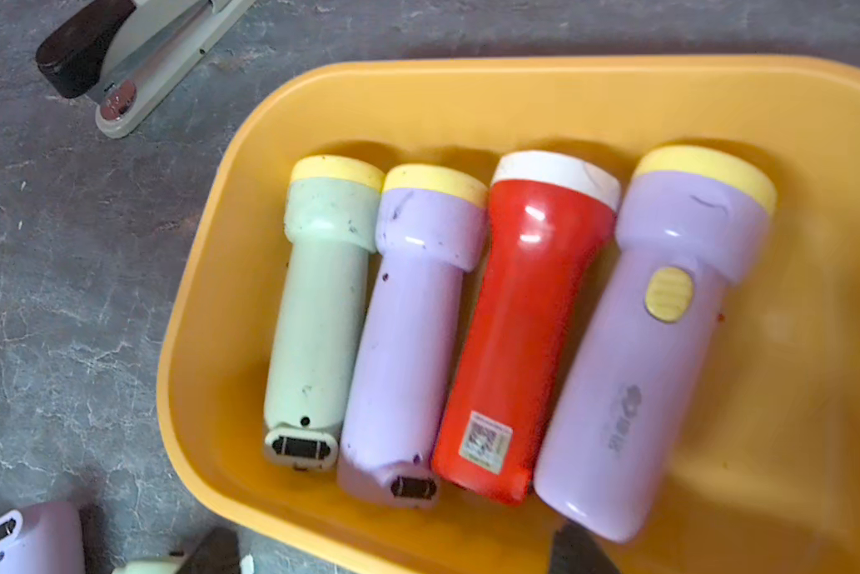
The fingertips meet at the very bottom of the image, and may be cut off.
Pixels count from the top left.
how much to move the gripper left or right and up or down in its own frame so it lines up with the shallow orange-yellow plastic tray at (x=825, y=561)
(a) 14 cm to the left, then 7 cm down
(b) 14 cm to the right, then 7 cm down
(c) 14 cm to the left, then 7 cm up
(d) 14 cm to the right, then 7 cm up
b
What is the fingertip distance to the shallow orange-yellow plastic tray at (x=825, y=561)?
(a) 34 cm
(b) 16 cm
b
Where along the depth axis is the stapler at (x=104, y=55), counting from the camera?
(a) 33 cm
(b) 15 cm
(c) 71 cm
a
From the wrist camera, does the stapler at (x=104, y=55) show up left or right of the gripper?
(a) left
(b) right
a
